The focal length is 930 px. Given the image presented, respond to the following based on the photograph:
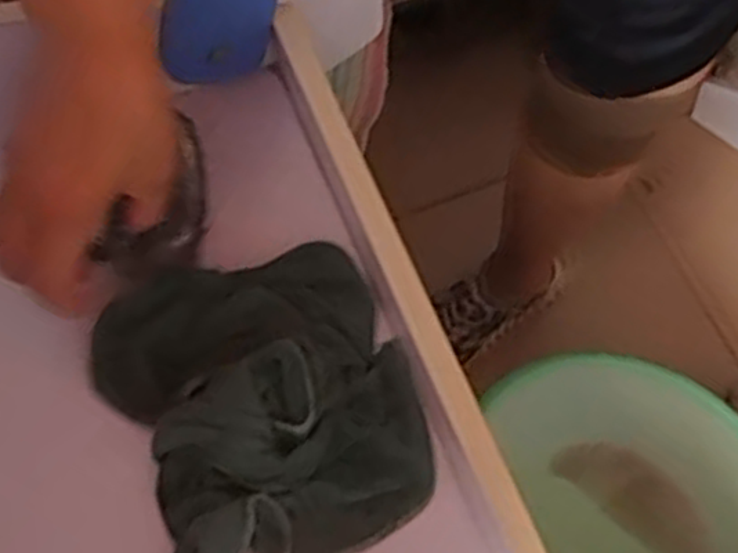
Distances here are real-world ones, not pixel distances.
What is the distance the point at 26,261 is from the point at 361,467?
0.602ft

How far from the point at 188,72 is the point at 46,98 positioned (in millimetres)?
125

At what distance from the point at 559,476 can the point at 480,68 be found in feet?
1.890

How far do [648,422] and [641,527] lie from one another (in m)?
0.095

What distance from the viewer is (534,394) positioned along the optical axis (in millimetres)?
833

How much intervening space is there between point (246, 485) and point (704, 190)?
34.86 inches

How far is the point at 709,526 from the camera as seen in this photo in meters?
0.777

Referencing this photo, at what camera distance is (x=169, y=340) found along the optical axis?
1.599 feet

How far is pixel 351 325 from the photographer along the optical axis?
19.35 inches

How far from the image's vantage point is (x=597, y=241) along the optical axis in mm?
1178

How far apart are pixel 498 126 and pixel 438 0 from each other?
0.575 feet

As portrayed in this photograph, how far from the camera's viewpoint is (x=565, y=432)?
0.828 meters

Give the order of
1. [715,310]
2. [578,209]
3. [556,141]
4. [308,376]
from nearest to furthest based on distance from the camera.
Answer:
[308,376]
[556,141]
[578,209]
[715,310]

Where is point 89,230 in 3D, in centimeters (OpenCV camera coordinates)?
(-12.8, -2.2, 43.6)

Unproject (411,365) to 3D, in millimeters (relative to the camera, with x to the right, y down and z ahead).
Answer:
(23, 47, 495)

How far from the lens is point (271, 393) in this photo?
454mm

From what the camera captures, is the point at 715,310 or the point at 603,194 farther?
the point at 715,310

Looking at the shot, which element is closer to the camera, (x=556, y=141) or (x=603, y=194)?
(x=556, y=141)

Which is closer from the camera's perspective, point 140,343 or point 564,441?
point 140,343

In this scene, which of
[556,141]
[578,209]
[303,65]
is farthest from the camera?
[578,209]

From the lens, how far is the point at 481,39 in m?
1.174

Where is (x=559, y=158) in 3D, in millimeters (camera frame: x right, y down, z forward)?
(166, -103, 799)

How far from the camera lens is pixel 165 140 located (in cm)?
44.4
